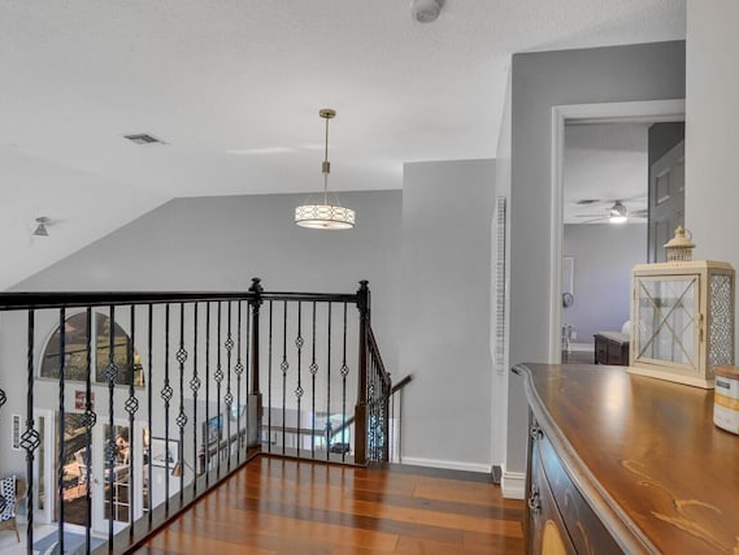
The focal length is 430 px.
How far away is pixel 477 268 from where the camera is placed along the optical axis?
4.57 meters

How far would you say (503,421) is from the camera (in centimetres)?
265

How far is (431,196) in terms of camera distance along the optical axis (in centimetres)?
477

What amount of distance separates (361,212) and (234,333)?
270 cm

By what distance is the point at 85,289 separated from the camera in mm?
7319

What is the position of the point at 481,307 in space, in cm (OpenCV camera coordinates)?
(118, 32, 453)

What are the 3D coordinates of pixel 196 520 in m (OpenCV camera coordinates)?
(-0.77, 1.08, 1.95)

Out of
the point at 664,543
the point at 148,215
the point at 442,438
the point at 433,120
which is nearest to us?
the point at 664,543

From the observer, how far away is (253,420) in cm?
273

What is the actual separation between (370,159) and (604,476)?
4.43 m

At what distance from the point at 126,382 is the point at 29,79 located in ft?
19.2

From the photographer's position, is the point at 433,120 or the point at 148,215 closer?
the point at 433,120

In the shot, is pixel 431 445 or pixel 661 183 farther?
pixel 431 445

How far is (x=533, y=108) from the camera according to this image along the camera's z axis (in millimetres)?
2386

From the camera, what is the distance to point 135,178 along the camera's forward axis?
5.74 meters

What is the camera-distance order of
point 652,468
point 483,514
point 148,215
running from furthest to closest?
point 148,215 → point 483,514 → point 652,468

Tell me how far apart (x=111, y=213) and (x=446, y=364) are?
5546mm

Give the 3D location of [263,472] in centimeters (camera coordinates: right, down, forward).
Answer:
(-60, 110, 246)

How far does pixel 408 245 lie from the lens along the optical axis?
481 centimetres

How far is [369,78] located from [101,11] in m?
1.47

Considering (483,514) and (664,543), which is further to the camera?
(483,514)

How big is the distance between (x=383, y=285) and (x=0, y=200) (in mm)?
4799

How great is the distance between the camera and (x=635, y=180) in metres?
4.70
